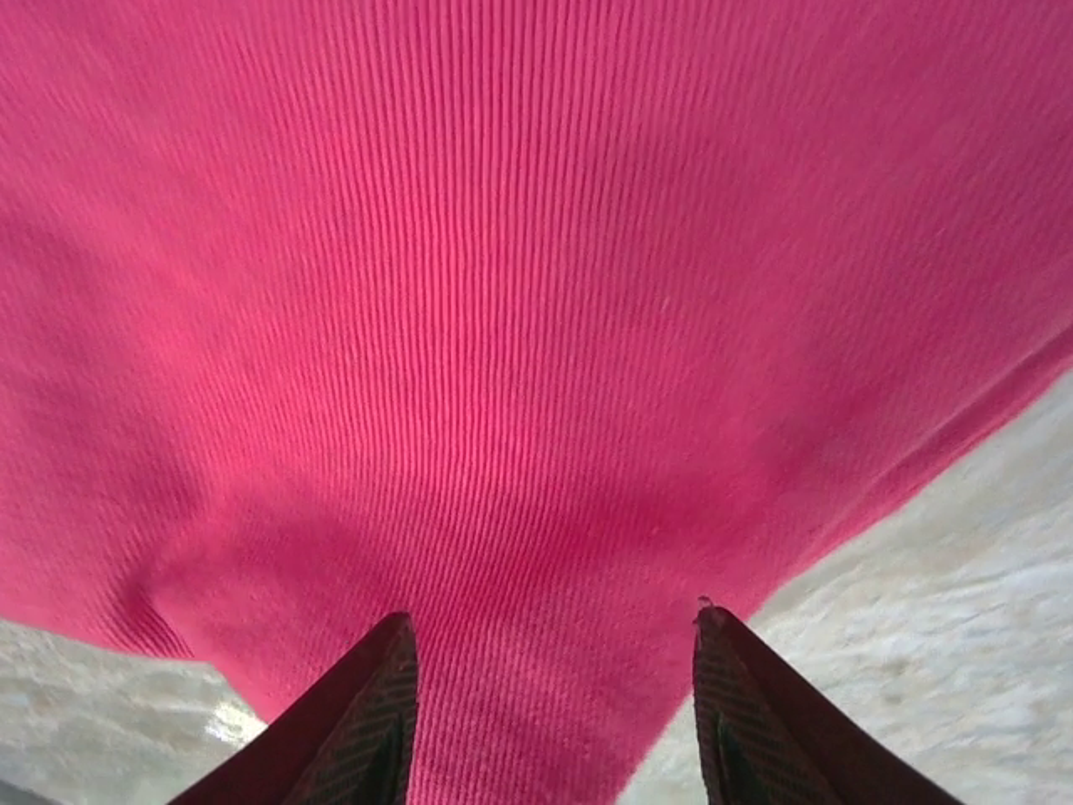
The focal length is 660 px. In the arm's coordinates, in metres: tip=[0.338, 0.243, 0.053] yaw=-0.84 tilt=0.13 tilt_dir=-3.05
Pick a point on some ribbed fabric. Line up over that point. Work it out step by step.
Ribbed fabric: at (537, 302)
Where the gripper would land: (566, 516)
Gap right in the picture ≈ -0.004 m
Gap up in the picture ≈ 0.040 m
Picture right, in the arm's axes = (cos(yaw), sin(yaw)) = (cos(-0.84), sin(-0.84)) = (0.667, -0.745)
Picture up, in the arm's axes = (-sin(yaw), cos(yaw)) = (0.745, 0.667)
Move = gap right × picture right + gap up × picture up = -0.004 × (0.667, -0.745) + 0.040 × (0.745, 0.667) = (0.027, 0.030) m
Goal = tip + move = (0.338, 0.243) + (0.027, 0.030) = (0.365, 0.273) m
Distance to move = √(0.027² + 0.030²) = 0.040 m
Already lined up (within 0.02 m)? 0.040 ≥ 0.02, so no
